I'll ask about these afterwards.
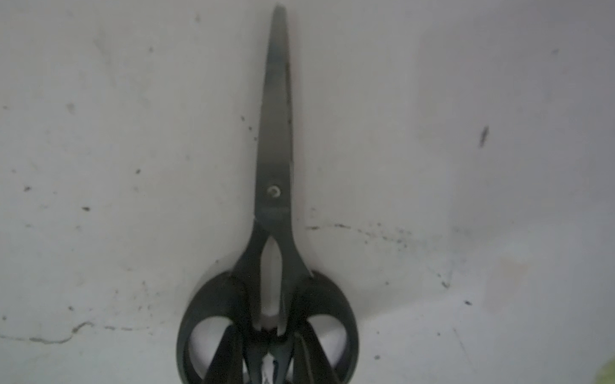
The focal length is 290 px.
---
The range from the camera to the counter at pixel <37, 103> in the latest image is 0.059 metres.
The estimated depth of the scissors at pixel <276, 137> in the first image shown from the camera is 0.069 metres.
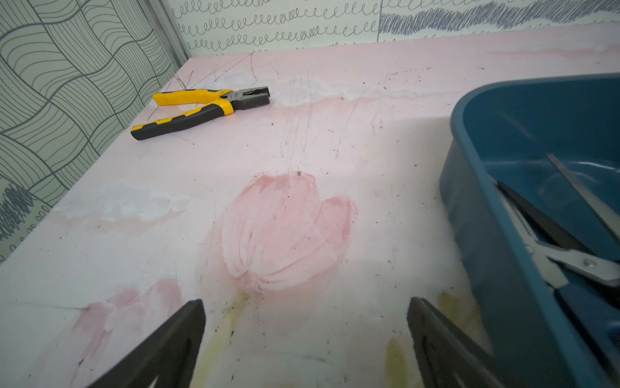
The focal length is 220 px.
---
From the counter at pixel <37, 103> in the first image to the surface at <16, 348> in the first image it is 0.077 metres.
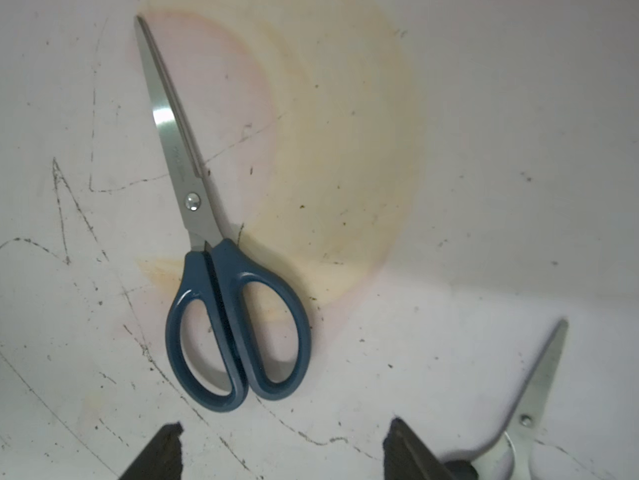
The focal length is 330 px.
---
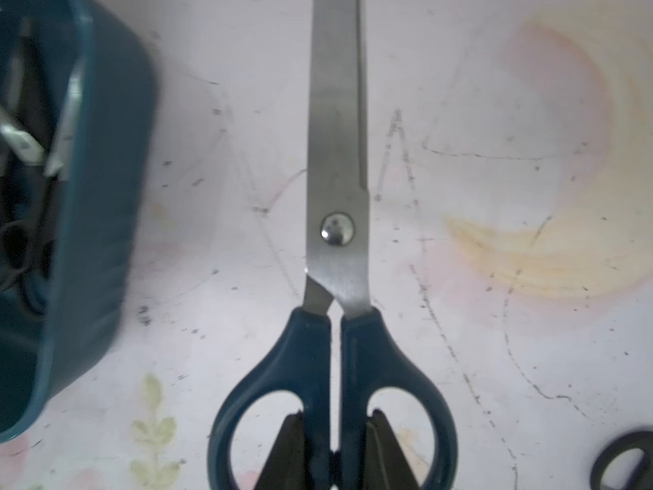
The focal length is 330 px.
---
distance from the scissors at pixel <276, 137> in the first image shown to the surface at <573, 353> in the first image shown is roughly 0.130 metres
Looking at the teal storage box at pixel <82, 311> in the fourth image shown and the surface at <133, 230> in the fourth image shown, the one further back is the surface at <133, 230> in the fourth image shown.
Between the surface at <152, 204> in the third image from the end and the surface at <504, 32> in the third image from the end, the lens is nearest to the surface at <152, 204> in the third image from the end.
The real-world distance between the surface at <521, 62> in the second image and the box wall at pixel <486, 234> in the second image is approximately 0.308 metres.
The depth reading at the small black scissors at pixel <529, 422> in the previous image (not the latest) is 0.143 metres.
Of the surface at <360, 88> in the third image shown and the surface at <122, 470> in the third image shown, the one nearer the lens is the surface at <360, 88> in the third image shown.
